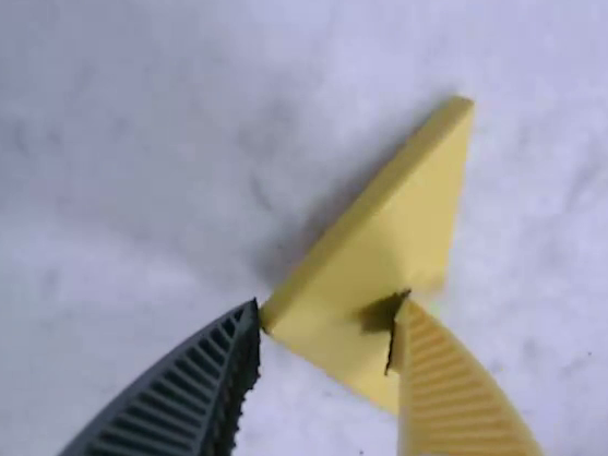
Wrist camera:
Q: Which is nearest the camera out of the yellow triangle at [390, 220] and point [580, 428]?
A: the yellow triangle at [390, 220]
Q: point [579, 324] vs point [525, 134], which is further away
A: point [579, 324]
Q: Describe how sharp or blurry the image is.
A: somewhat soft and blurry
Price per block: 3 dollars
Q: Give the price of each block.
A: 3 dollars
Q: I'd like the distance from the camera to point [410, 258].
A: 11.3cm
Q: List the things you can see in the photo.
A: yellow triangular block, two ridged gripper fingers, pale surface
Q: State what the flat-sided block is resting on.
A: The block is resting on a pale, smudged surface.
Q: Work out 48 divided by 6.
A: 8
